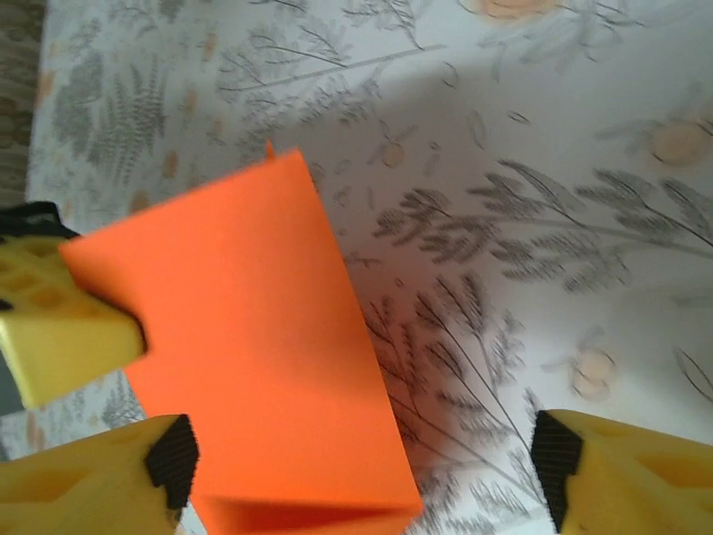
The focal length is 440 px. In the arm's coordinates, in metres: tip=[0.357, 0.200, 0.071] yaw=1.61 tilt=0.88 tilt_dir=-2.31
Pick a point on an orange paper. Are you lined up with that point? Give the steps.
Orange paper: pixel (231, 275)
Where the gripper would land if it went straight down: (484, 397)
Gap right in the picture ≈ -0.045 m
Gap up in the picture ≈ 0.038 m
Picture right, in the arm's axes = (cos(yaw), sin(yaw)) = (cos(1.61), sin(1.61)) = (-0.039, 0.999)
Picture up, in the arm's axes = (-sin(yaw), cos(yaw)) = (-0.999, -0.039)
Move = gap right × picture right + gap up × picture up = -0.045 × (-0.039, 0.999) + 0.038 × (-0.999, -0.039) = (-0.036, -0.046) m
Target = tip + move = (0.357, 0.200) + (-0.036, -0.046) = (0.321, 0.154) m
Distance to move = √((-0.036)² + (-0.046)²) = 0.058 m
Lined up (within 0.02 m)? 0.058 ≥ 0.02, so no
